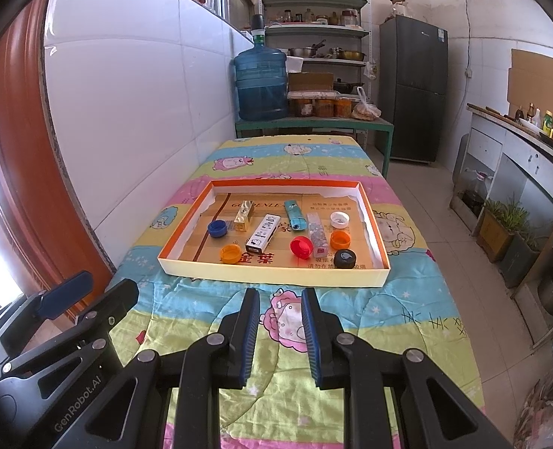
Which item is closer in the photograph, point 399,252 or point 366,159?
point 399,252

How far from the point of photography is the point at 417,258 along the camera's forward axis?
294mm

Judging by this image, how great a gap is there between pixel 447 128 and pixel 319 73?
5.409 feet

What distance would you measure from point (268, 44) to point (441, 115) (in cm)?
185.7

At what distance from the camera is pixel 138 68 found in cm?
31.9

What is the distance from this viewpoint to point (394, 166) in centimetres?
188.5

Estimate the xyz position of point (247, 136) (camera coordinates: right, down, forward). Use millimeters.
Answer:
(-156, -470, 1160)

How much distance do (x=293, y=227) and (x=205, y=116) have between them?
57.5 cm

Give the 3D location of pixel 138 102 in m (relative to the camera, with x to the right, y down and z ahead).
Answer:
(-0.274, -0.244, 0.348)

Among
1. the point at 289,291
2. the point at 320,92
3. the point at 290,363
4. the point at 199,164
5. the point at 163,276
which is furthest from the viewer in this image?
the point at 320,92

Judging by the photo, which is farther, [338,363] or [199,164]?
[199,164]

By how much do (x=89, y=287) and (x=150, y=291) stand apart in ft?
0.497

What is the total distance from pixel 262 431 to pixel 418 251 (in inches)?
12.51

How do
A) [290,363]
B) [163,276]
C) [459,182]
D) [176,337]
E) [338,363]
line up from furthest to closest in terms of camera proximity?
1. [459,182]
2. [163,276]
3. [176,337]
4. [290,363]
5. [338,363]

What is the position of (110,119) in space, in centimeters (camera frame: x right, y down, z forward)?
(-28.0, -18.1, 28.2)

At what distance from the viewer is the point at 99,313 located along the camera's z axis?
0.088m

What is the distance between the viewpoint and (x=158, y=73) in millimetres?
392

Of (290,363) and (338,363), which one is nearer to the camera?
(338,363)

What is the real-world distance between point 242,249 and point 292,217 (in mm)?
96

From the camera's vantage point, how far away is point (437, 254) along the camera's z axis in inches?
38.63

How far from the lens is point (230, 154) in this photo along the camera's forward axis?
69.6cm

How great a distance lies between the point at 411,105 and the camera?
5.364 ft

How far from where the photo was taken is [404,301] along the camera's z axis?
24.1 cm
